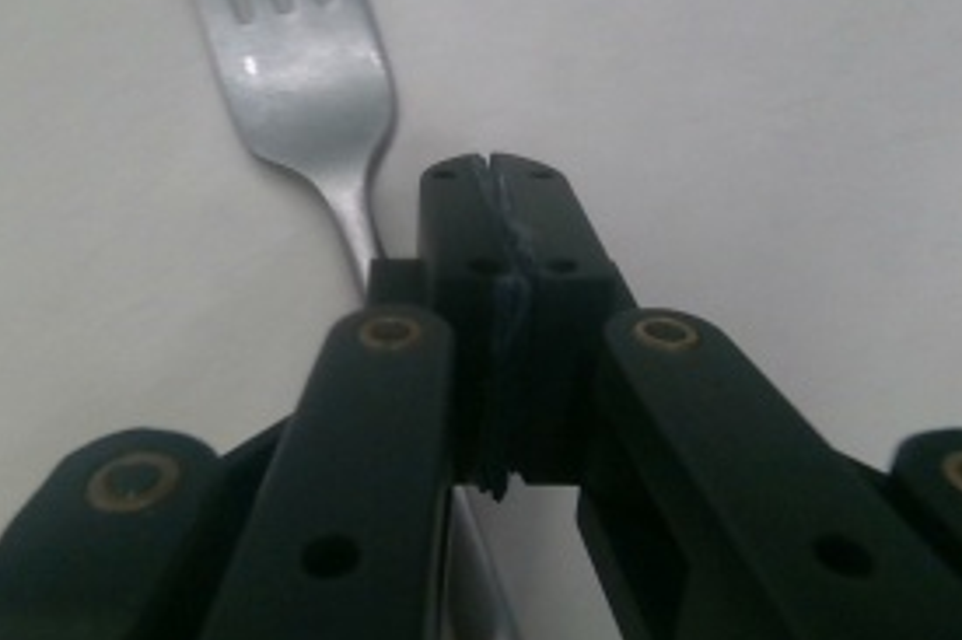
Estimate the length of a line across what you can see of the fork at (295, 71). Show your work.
Physical size: about 2.3 cm
Endpoints: (225, 93), (379, 46)
Apparent size = sqrt((379 - 225)^2 + (93 - 46)^2) = 161 px
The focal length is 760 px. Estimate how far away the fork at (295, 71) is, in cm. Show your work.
Depth = focal length * physical size / apparent size = 760 * 2.3 / 161 = 10.9 cm
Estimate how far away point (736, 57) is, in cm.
11.8
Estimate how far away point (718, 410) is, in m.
0.07
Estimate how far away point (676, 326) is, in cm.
7.9
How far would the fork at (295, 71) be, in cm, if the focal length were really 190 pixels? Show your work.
Depth = focal length * physical size / apparent size = 190 * 2.3 / 161 = 2.7 cm
